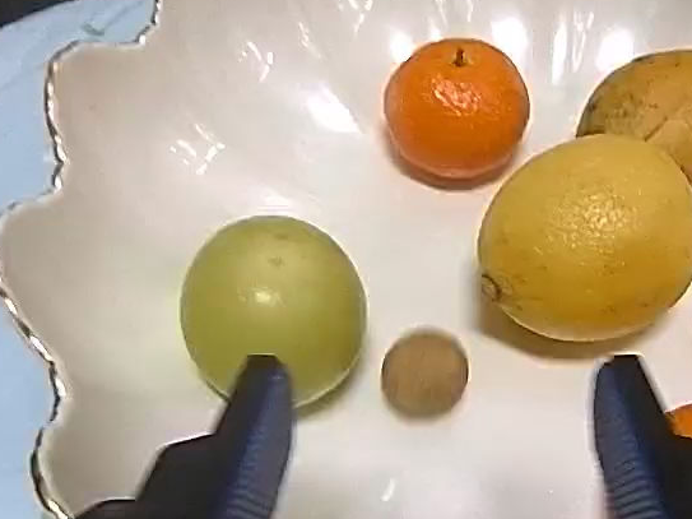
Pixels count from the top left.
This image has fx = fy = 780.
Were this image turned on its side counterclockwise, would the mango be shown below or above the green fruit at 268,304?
Above

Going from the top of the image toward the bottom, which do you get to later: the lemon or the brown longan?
The brown longan

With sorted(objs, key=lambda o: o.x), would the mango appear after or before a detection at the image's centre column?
After

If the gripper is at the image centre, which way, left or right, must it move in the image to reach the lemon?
Right

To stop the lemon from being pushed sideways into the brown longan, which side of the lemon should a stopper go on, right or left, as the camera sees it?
Left

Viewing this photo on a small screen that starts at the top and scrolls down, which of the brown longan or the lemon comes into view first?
The lemon

